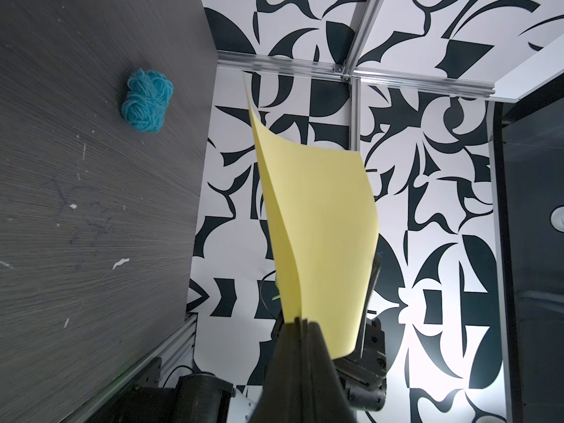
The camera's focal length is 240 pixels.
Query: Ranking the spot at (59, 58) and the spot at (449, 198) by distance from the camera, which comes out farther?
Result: the spot at (449, 198)
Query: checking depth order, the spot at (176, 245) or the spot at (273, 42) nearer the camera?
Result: the spot at (176, 245)
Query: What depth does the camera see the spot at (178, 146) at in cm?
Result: 50.6 cm
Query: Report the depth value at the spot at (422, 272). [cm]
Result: 69.5 cm
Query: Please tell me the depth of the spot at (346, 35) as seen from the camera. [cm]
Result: 67.7 cm
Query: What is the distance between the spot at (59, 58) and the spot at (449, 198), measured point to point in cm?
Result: 90.4 cm
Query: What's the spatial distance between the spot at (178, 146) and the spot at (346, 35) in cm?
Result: 57.2 cm
